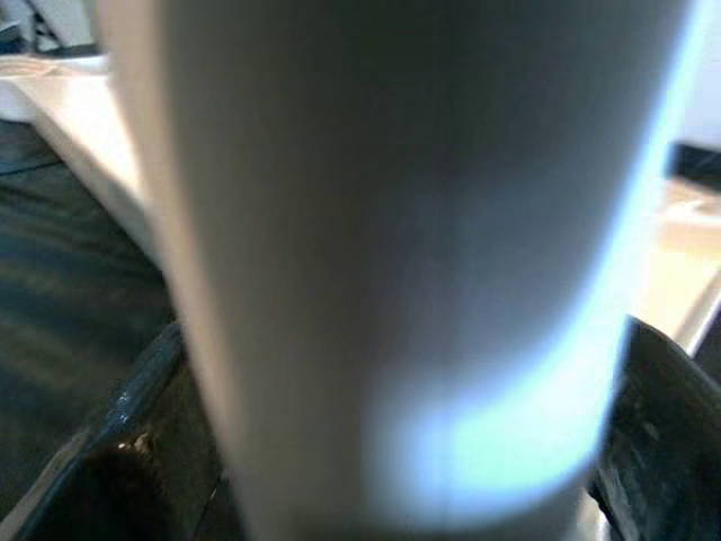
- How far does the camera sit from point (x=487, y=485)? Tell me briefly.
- From the lens, point (x=487, y=485) is about 5.6 cm away.
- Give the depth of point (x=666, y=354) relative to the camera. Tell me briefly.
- The camera is separated from point (x=666, y=354) by 6.0 cm.
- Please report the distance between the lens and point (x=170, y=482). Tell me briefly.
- Along the camera's viewing axis, point (x=170, y=482) is 6.4 cm out.
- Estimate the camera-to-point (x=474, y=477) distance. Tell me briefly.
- The camera is separated from point (x=474, y=477) by 5.5 cm.
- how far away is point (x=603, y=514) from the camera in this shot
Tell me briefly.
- Point (x=603, y=514) lies at roughly 7.1 cm from the camera.
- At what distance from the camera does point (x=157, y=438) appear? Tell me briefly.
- Point (x=157, y=438) sits 6.0 cm from the camera.
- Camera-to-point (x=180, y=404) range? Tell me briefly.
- From the viewpoint of this photo, point (x=180, y=404) is 6.4 cm away.
